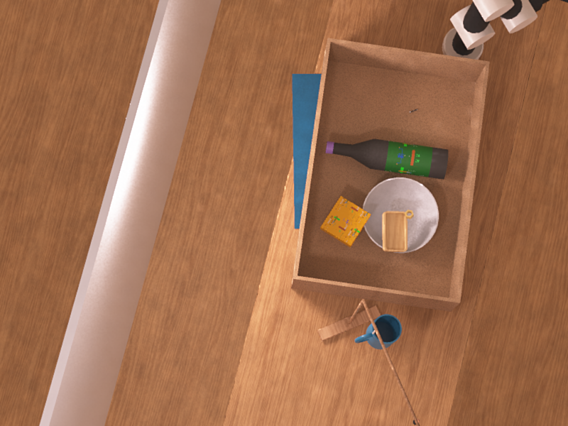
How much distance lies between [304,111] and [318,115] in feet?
0.582

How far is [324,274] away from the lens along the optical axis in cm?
396.0

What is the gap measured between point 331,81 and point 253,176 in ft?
2.840

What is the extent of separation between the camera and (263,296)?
12.955 feet

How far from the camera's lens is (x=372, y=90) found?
405.0 cm

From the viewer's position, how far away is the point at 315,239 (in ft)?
13.043

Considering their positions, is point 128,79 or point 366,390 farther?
point 128,79

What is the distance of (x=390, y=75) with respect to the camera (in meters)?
4.058

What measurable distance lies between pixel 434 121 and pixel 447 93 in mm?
81

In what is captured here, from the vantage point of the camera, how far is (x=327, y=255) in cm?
396.9

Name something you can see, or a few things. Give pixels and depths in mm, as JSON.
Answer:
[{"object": "tray", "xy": [395, 231], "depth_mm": 3918}, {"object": "bowl", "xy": [402, 201], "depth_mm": 3995}]

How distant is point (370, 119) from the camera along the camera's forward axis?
403.6cm

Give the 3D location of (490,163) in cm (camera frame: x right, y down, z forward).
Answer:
(52.0, -12.4, 402.7)

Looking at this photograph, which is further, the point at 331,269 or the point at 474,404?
the point at 474,404

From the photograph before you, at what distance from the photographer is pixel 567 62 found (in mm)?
4955

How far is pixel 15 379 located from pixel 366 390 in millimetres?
1287

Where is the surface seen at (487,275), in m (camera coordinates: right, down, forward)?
(0.615, 0.190, 4.826)
